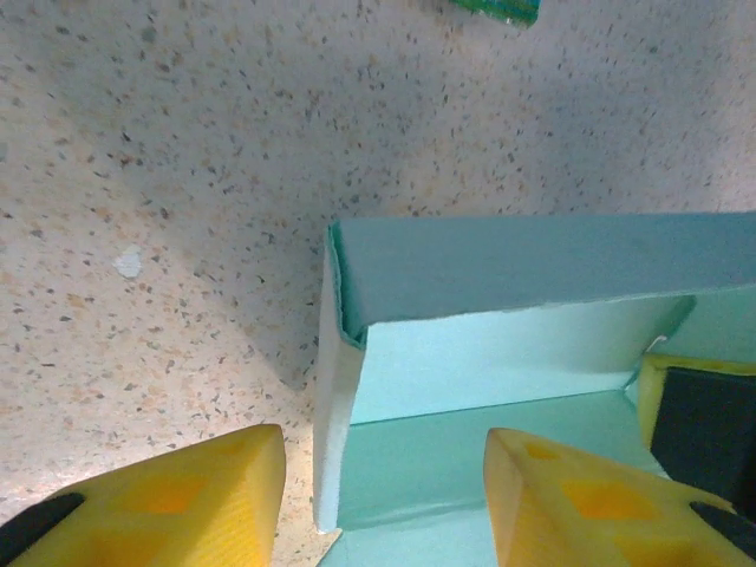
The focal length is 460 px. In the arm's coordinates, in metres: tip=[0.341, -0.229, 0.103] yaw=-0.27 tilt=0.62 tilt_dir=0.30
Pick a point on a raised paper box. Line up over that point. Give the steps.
Raised paper box: at (532, 266)
Spot straight below the gripper: (345, 418)
Error right in the image: about 0.043 m
Error up in the image: about 0.035 m
Image right, in the arm's axes = (cos(yaw), sin(yaw)) = (cos(-0.27), sin(-0.27)) = (0.964, -0.267)
Image up, in the arm's axes = (-sin(yaw), cos(yaw)) = (0.267, 0.964)
Move = error right * image right + error up * image up = 0.043 * (0.964, -0.267) + 0.035 * (0.267, 0.964) = (0.051, 0.022) m
Goal = tip + move = (0.341, -0.229) + (0.051, 0.022) = (0.392, -0.207) m
Length of the move = sqrt(0.051^2 + 0.022^2) = 0.056 m
Lined up before moving (within 0.02 m)? 0.056 >= 0.02, so no
